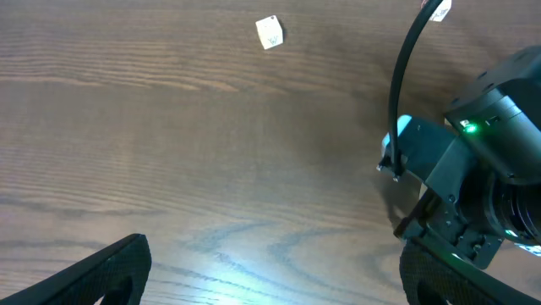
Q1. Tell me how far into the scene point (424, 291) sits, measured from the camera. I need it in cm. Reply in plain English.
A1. Depth: 8.2 cm.

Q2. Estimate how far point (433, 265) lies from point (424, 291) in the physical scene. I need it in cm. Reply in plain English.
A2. My estimate is 1.2 cm.

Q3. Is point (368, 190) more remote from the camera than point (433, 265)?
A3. Yep.

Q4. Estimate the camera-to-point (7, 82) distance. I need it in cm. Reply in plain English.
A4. I'd estimate 44.0 cm.

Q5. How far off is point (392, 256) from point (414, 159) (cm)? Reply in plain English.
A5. My estimate is 15.8 cm.

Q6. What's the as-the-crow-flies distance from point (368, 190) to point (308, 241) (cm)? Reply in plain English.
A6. Approximately 10.1 cm.

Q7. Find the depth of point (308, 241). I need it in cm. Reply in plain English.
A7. It's 34.7 cm away.

